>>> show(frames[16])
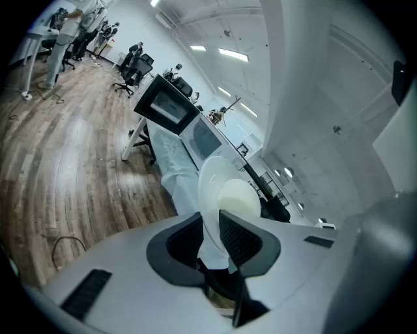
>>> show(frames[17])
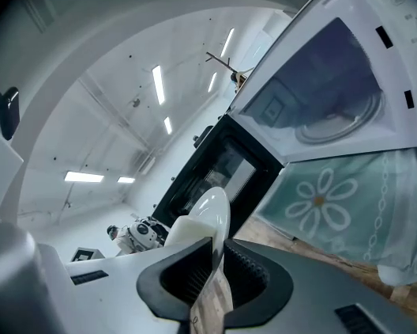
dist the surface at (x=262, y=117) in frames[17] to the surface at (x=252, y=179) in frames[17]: 202 mm
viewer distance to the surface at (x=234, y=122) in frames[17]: 306 mm
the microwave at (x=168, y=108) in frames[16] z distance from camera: 522 mm
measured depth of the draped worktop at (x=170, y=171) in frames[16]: 459 mm
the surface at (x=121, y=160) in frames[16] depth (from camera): 925 mm
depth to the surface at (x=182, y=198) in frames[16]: 413 mm
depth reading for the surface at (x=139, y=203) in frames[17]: 4730 mm
